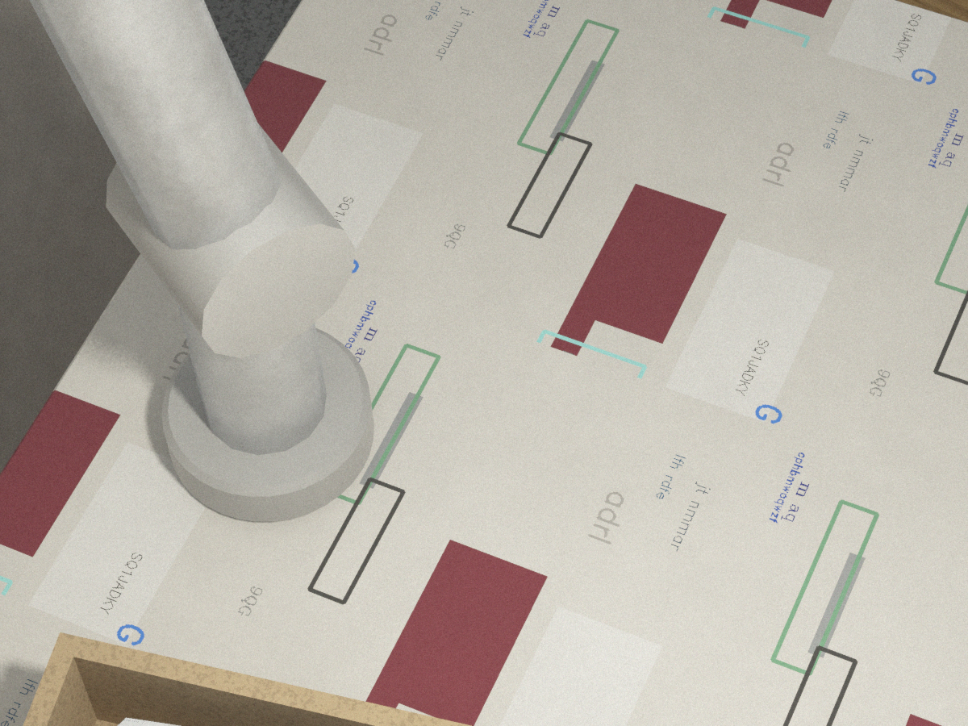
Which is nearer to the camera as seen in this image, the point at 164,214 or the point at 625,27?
the point at 164,214

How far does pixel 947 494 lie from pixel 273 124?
1.529 feet

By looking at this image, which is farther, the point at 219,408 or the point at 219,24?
the point at 219,24

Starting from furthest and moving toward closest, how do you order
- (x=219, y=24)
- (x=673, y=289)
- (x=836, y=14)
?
(x=219, y=24), (x=836, y=14), (x=673, y=289)

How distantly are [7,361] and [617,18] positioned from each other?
0.645m

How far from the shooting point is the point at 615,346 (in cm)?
146.6

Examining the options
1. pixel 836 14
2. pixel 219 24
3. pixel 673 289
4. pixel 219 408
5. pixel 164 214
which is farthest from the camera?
pixel 219 24

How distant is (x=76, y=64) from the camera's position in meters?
1.105

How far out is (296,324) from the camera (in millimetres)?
1285

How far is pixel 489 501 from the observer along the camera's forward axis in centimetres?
141.4

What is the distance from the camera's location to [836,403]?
1.440 metres

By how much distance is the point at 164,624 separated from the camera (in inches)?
54.31

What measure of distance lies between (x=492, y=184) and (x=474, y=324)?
0.101 meters

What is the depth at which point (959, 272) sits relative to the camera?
1.485 m

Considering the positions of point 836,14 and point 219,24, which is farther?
point 219,24

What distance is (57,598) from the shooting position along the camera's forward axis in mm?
1391

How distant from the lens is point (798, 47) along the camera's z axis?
5.190ft

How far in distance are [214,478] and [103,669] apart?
0.141 meters

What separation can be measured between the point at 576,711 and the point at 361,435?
19.3 cm

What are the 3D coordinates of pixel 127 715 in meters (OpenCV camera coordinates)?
(-0.184, 0.182, 1.333)

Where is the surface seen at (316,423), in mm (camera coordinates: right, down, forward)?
(-91, 33, 1402)

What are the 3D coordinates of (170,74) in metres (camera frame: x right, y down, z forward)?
(-0.135, -0.125, 1.114)

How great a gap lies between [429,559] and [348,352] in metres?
0.126
